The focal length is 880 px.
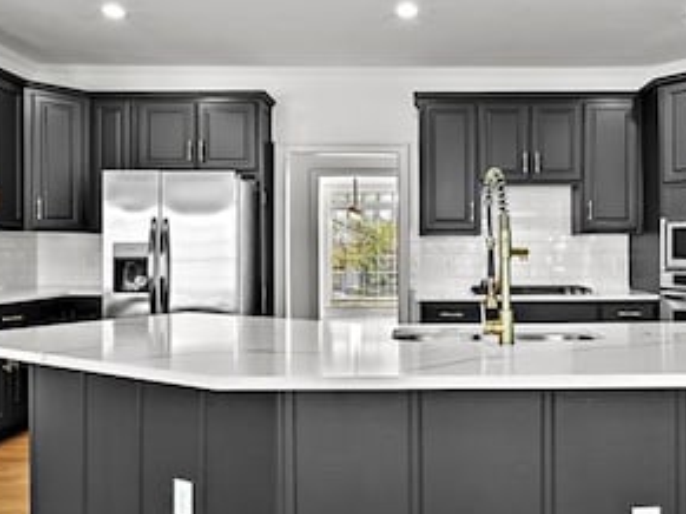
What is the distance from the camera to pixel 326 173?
21.9 feet

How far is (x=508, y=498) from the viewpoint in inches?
96.1

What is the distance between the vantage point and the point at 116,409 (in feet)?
9.95

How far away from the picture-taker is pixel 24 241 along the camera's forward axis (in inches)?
263

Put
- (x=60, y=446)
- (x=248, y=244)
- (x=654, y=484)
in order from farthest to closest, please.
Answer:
(x=248, y=244) → (x=60, y=446) → (x=654, y=484)

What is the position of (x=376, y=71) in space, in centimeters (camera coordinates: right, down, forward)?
(26, -140, 661)

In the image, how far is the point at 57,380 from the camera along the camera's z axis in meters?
3.27

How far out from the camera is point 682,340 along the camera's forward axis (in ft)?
9.65

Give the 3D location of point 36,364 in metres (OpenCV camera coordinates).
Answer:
(-1.03, 0.36, 3.07)

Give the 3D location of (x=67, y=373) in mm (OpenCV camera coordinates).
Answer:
(-981, 418, 3243)

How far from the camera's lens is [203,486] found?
2.71 metres

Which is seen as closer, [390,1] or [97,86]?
[390,1]

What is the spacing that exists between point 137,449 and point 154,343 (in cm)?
36

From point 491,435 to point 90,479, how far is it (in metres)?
1.50

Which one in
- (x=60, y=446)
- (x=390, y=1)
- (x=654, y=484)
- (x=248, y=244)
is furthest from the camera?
(x=248, y=244)

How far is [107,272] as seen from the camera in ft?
19.6

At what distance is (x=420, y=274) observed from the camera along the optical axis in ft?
21.6

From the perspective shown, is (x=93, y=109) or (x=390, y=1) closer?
(x=390, y=1)

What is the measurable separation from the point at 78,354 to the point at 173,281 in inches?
125

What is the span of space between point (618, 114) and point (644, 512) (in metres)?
4.26

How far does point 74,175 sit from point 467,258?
9.50 feet

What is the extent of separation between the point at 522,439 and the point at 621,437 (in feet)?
0.91

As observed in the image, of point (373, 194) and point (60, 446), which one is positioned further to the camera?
point (373, 194)
